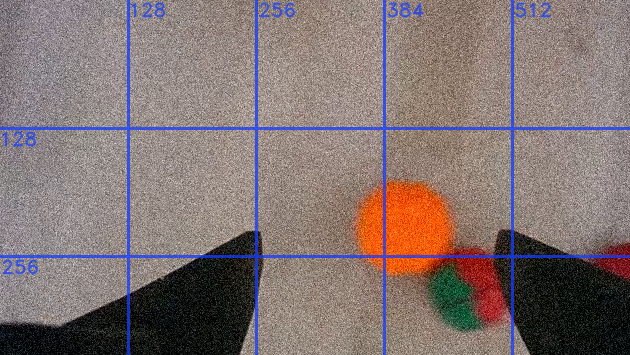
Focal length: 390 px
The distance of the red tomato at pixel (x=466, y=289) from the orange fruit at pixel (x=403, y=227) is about 4 cm.
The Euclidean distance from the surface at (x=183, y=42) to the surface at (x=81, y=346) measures 22 cm.
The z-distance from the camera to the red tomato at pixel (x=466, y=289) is 19 cm.
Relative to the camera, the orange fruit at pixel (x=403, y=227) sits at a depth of 19 cm.
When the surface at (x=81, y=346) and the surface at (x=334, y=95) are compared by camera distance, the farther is the surface at (x=334, y=95).
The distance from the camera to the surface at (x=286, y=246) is 23 cm.
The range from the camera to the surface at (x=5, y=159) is 24 cm.
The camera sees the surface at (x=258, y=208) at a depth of 23 cm.
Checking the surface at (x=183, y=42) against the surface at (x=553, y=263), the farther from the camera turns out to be the surface at (x=183, y=42).
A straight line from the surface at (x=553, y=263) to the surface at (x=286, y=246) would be 16 cm long.
